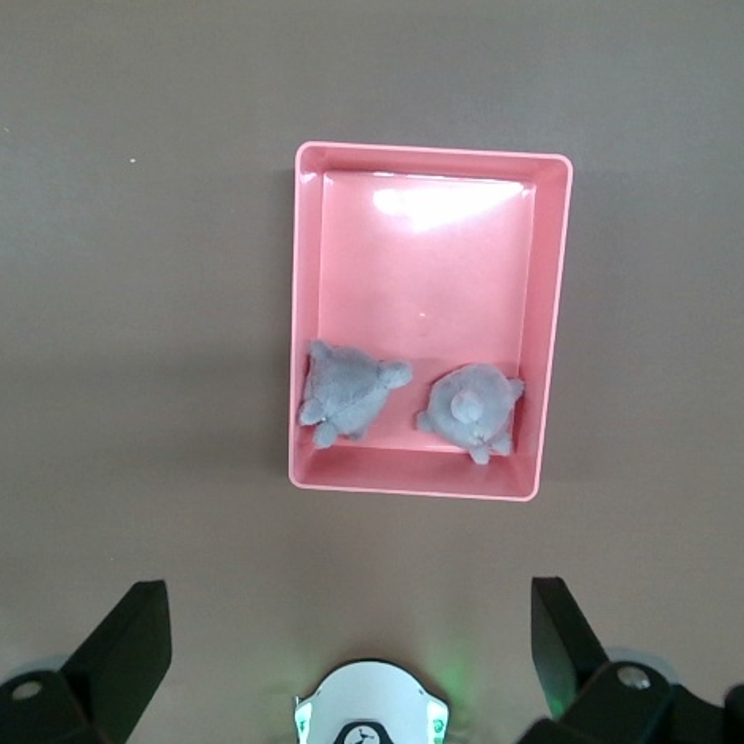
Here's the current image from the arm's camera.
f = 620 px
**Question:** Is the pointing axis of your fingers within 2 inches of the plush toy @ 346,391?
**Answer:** Yes.

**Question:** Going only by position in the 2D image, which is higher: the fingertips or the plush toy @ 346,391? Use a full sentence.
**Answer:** The plush toy @ 346,391 is higher in the 2D image.

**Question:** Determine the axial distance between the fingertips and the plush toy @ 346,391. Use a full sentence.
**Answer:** Ignoring sideways offset, the plush toy @ 346,391 is ahead of the fingertips along the tool axis by 44.0 centimetres.

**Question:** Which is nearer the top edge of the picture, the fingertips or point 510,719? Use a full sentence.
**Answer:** The fingertips are nearer the top of the picture than point 510,719.

